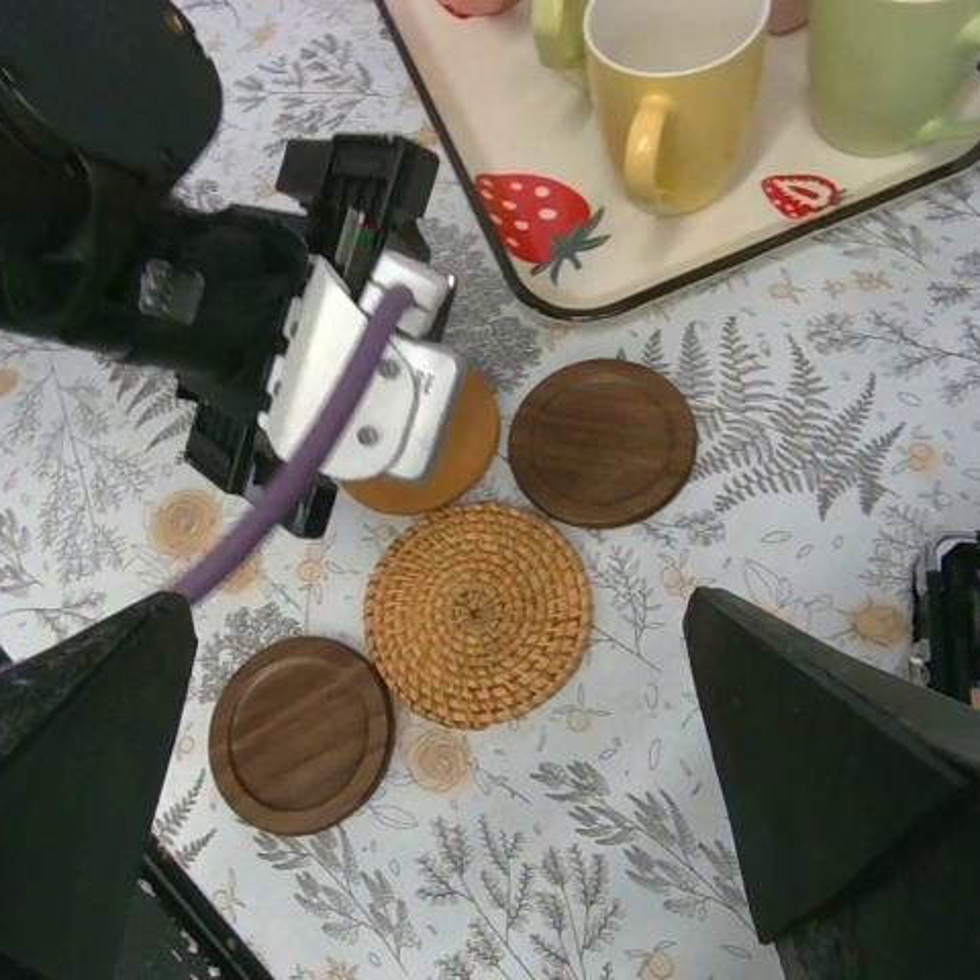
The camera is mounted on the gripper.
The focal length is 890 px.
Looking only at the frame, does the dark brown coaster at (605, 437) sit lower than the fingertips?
No
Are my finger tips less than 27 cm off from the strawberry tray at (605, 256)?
No
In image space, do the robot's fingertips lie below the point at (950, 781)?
No
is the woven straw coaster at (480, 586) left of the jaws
No
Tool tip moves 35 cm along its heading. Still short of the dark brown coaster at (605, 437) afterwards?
No
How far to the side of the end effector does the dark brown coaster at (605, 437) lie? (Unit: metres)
Right 0.079 m
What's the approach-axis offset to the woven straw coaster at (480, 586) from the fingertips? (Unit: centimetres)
15.3 cm
